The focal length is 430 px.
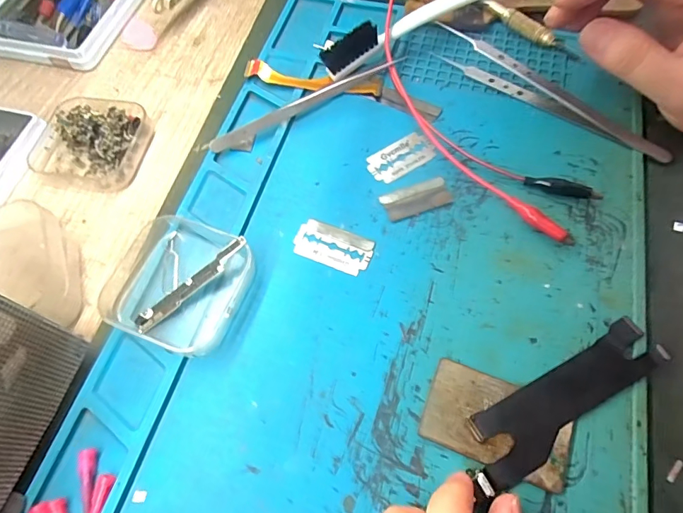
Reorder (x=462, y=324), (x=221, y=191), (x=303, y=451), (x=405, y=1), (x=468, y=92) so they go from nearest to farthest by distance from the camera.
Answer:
(x=303, y=451) < (x=462, y=324) < (x=221, y=191) < (x=468, y=92) < (x=405, y=1)

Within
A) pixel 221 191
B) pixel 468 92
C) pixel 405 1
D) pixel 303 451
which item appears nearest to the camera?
pixel 303 451

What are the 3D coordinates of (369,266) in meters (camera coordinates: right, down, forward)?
(0.015, 0.005, 0.228)

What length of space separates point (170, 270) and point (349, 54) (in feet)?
0.573

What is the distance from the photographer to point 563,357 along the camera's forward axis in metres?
0.202

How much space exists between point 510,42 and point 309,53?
0.138m

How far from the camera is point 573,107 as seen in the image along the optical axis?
0.257 m

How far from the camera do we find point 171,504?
18.3 centimetres

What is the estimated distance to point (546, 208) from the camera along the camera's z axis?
23.9cm

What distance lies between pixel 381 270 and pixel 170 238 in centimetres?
11.5

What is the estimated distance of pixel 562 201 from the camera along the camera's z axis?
0.783ft

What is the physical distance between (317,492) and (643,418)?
0.476 ft

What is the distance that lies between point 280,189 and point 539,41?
20.1cm

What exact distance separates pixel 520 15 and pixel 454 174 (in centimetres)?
13.2

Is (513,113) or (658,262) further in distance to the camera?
(513,113)

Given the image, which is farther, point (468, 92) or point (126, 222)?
point (468, 92)

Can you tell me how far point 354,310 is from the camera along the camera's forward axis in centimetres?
21.8

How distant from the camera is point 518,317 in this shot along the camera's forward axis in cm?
21.3

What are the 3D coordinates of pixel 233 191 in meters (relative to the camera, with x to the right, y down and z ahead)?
(-0.063, -0.038, 0.249)

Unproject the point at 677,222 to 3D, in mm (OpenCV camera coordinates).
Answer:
(179, -18, 231)

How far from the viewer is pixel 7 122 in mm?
285

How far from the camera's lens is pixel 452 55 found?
295 mm

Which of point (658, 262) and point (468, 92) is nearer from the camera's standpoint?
point (658, 262)
